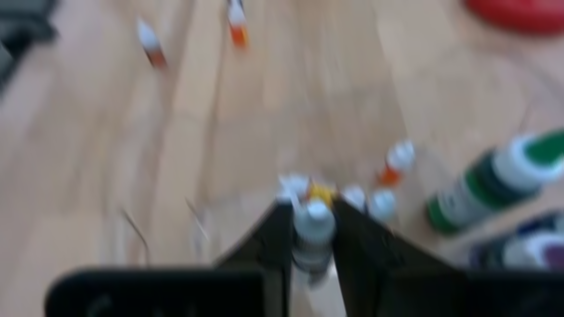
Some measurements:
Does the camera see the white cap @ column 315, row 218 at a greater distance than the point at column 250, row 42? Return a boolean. False
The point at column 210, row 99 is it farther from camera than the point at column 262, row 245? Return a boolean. True
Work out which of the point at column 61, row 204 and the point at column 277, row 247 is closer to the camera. The point at column 277, row 247.
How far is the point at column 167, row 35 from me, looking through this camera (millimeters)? 344 mm.
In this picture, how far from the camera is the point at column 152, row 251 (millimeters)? 219 mm.
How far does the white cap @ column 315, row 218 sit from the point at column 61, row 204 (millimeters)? 248 mm.
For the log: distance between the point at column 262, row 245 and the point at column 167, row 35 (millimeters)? 353 mm.
